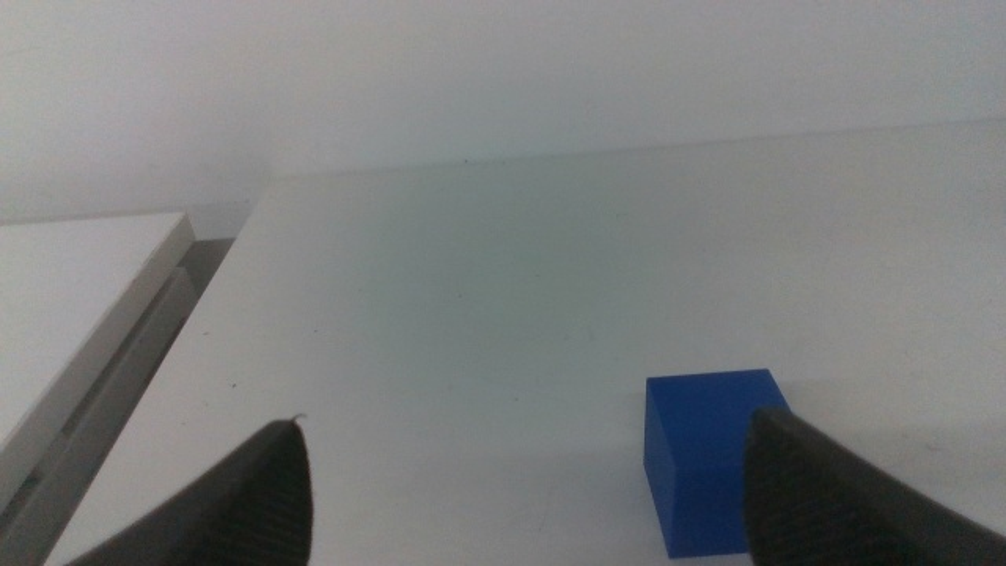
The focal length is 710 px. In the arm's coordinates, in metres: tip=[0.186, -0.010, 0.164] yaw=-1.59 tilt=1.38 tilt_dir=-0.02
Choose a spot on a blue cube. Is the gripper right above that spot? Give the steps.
Blue cube: at (700, 406)
Going straight down, the gripper lands: below the image
Gap right in the image ≈ 0.068 m
Gap up in the image ≈ 0.121 m
Image right, in the arm's axes = (cos(yaw), sin(yaw)) = (cos(-1.59), sin(-1.59)) = (-0.019, -1.000)
Image up, in the arm's axes = (-sin(yaw), cos(yaw)) = (1.000, -0.019)
Move = gap right * image right + gap up * image up = 0.068 * (-0.019, -1.000) + 0.121 * (1.000, -0.019) = (0.120, -0.070) m
Target = tip + move = (0.186, -0.010) + (0.120, -0.070) = (0.306, -0.080) m
Distance to move = sqrt(0.120^2 + (-0.070)^2) = 0.139 m
Lined up (within 0.02 m)? 0.139 >= 0.02, so no
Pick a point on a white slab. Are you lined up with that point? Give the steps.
White slab: at (448, 307)
Going straight down, the gripper lands: below the image
Gap right in the image ≈ -0.043 m
Gap up in the image ≈ 0.281 m
Image right, in the arm's axes = (cos(yaw), sin(yaw)) = (cos(-1.59), sin(-1.59)) = (-0.019, -1.000)
Image up, in the arm's axes = (-sin(yaw), cos(yaw)) = (1.000, -0.019)
Move = gap right * image right + gap up * image up = -0.043 * (-0.019, -1.000) + 0.281 * (1.000, -0.019) = (0.282, 0.038) m
Target = tip + move = (0.186, -0.010) + (0.282, 0.038) = (0.468, 0.028) m
Distance to move = sqrt(0.282^2 + 0.038^2) = 0.285 m
Lined up (within 0.02 m)? 0.285 >= 0.02, so no
